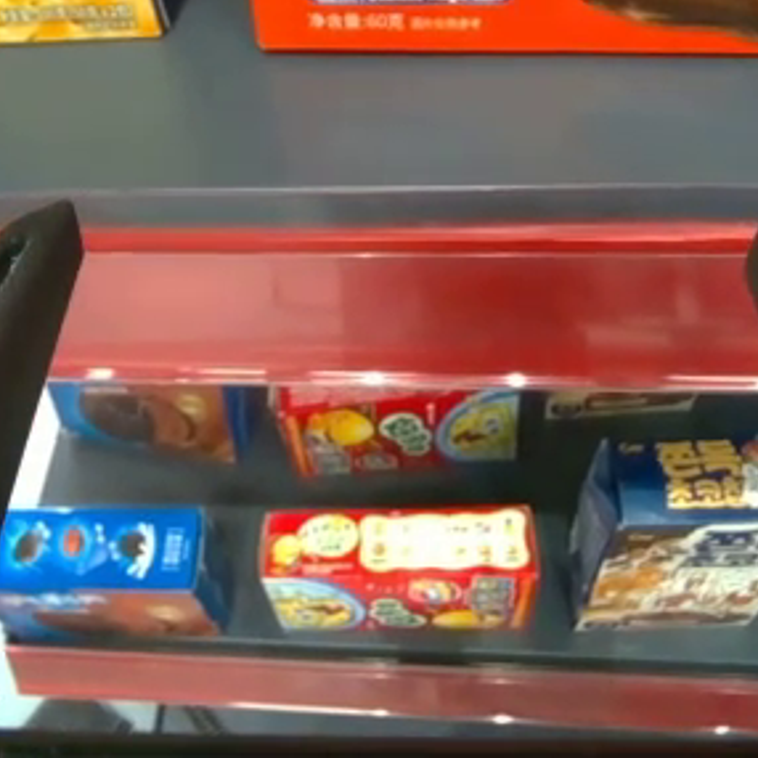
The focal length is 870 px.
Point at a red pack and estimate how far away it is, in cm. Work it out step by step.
Position in the image: (364, 568)
Endpoints: (263, 572), (536, 567)
Size in the image = sqrt((536 - 263)**2 + (572 - 567)**2) = 273 px
True size ~ 14.7 cm
Depth = focal length * true size / size in the image = 870 * 14.7 / 273 = 46.8 cm
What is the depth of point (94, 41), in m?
0.24
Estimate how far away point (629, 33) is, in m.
0.22
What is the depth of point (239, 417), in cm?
57.1
